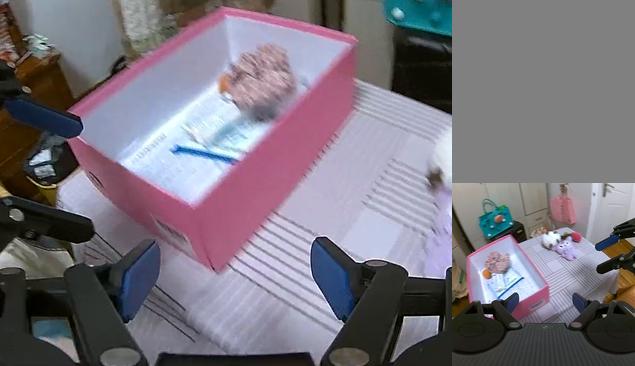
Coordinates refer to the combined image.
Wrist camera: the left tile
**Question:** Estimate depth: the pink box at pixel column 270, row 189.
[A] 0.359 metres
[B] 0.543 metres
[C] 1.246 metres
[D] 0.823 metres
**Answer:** A

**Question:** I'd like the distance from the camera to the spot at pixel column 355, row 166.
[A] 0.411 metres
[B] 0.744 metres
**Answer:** A

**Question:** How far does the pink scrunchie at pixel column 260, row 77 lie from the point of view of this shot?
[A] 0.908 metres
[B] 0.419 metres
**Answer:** B

